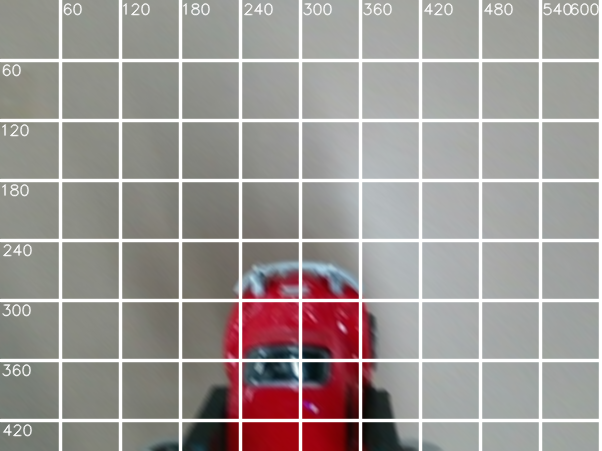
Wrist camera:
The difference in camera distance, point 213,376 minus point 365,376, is 11.1 cm.
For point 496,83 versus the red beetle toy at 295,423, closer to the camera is the red beetle toy at 295,423.
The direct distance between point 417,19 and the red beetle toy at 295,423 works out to 20.6 cm.
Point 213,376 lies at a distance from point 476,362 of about 13.9 cm.
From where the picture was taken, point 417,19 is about 25.2 cm away.
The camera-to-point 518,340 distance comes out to 25.7 cm.
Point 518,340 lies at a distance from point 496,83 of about 13.6 cm.
